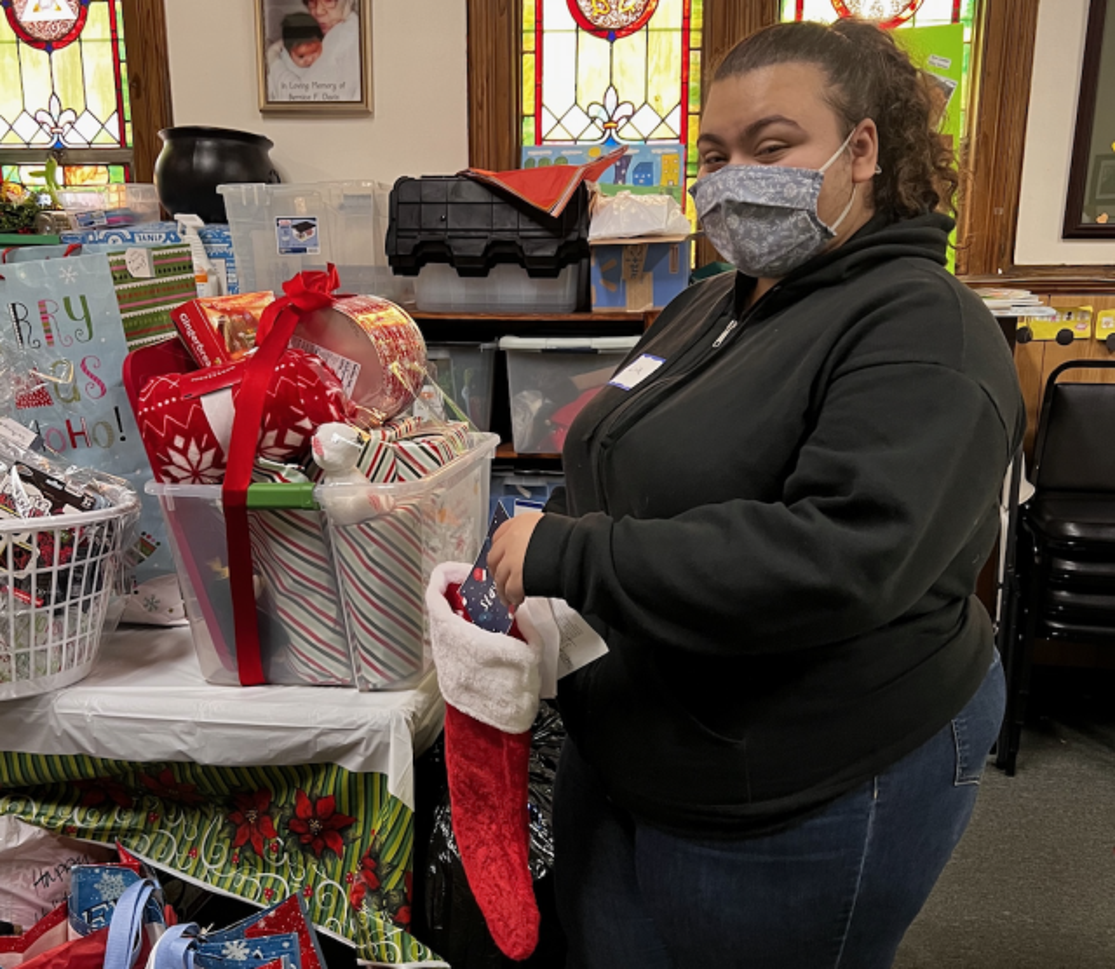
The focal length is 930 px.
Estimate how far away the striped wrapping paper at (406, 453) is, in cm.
110.1
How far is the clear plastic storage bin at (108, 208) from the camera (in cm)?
261.9
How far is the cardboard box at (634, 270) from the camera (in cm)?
233.8
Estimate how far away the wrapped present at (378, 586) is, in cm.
106.7
